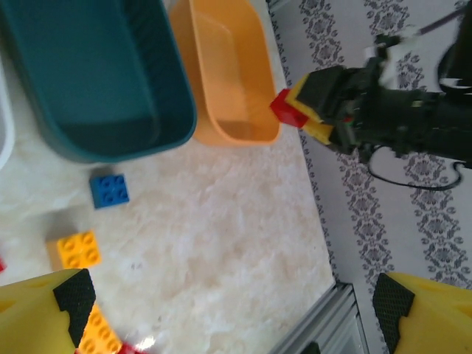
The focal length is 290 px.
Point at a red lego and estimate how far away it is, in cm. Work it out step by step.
Position in the image: (287, 114)
Opposite edges: (278, 96), (299, 128)
Size in pixels = √((299 - 278)² + (128 - 96)²) = 38 px
True size ≈ 4.7 cm
Depth = focal length · true size / size in pixels = 290 · 4.7 / 38 = 35.9 cm
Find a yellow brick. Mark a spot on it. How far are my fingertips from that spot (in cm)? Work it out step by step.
Where the fingertips would meet: at (233, 285), depth ≈ 9.4 cm
Yellow brick: at (76, 251), depth ≈ 25.1 cm
Ahead = object depth - fingertip depth = 25.1 - 9.4 = 15.7 cm
Right of the fingertips ≈ -13.6 cm
Down from the fingertips ≈ 2.8 cm
Distance = √(ahead² + right² + down²) = √(15.7² + (-13.6)² + 2.8²) = 21.0 cm
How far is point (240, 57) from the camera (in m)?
0.513
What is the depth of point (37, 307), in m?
0.069
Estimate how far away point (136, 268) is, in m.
0.328
